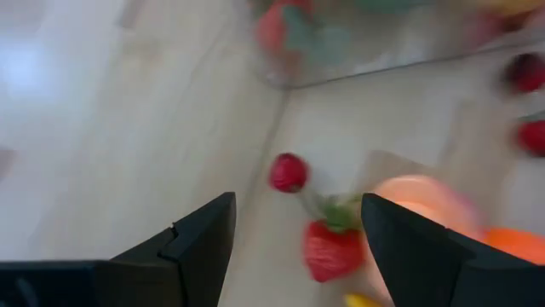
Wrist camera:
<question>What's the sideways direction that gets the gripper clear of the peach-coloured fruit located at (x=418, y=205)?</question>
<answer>Left</answer>
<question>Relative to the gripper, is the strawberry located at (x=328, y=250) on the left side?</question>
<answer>No</answer>
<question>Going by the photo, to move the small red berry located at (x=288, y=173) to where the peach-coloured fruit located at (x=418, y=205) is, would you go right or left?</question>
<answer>Right</answer>
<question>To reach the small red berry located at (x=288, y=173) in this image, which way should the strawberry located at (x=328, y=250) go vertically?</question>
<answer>Up</answer>
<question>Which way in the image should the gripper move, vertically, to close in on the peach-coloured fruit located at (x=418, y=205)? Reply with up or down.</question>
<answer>Down</answer>
